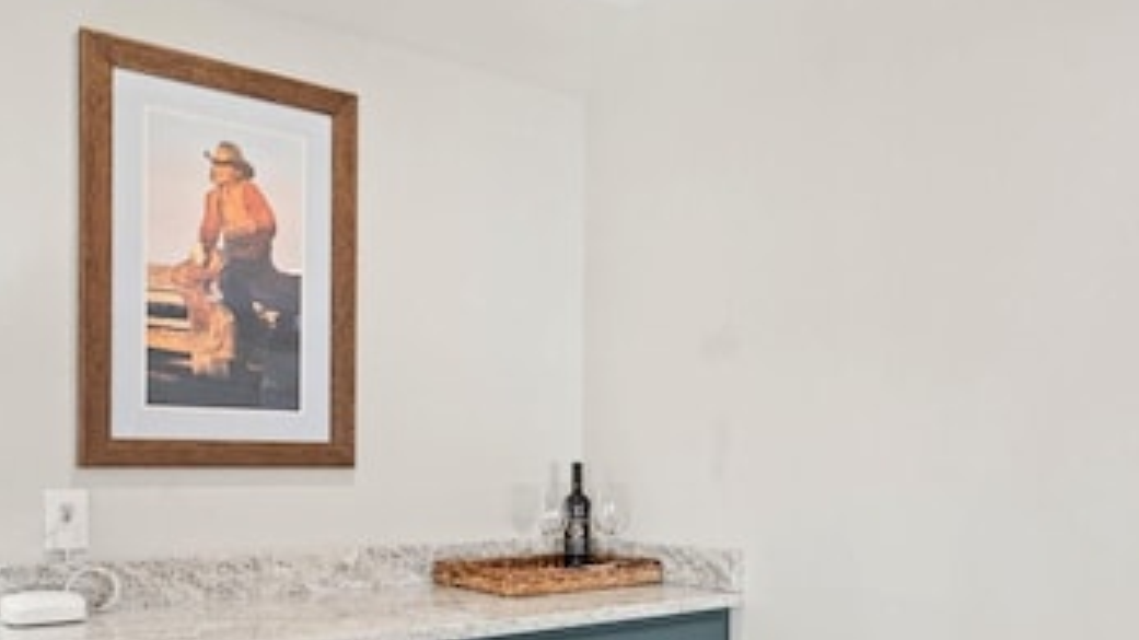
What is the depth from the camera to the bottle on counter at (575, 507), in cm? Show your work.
Edge pixels: (577, 460), (577, 567)
Real span parallel to the image plane ~ 30.5 cm
Span in the image = 567 - 460 = 107 px
Focal length ~ 1060 px
Distance = focal length * real span / span in the image = 1060 * 30.5 / 107 = 302.1 cm
